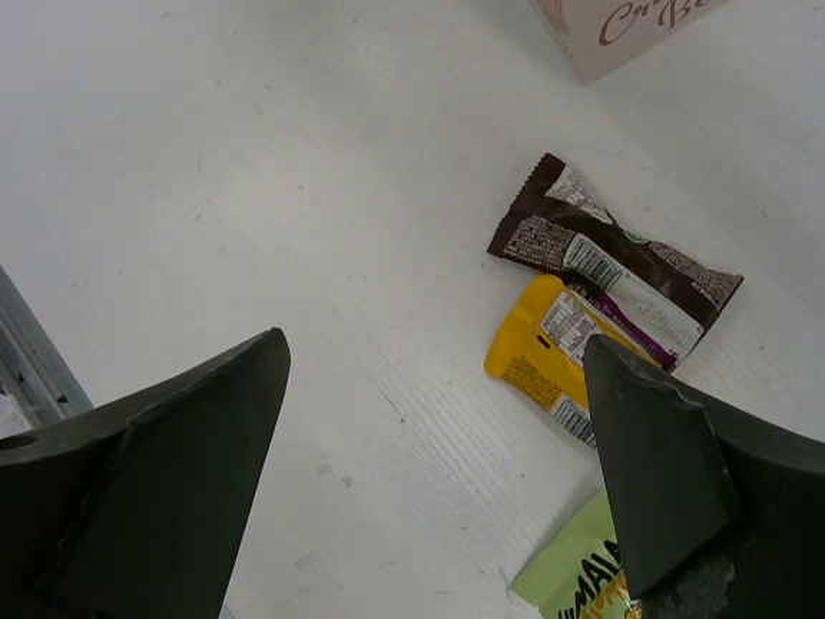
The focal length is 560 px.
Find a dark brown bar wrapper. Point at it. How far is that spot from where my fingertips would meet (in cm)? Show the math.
Where the fingertips would meet: pixel (434, 346), depth: about 14.9 cm
Dark brown bar wrapper: pixel (666, 300), depth: about 27.0 cm
Ahead = object depth - fingertip depth = 27.0 - 14.9 = 12.1 cm
Right of the fingertips: about 10.7 cm
Down from the fingertips: about -0.9 cm
Total distance = sqrt(ahead^2 + right^2 + down^2) = sqrt(12.1^2 + 10.7^2 + (-0.9)^2) = 16.2 cm
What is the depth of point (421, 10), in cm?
33.7
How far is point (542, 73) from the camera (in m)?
0.32
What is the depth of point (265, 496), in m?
0.33
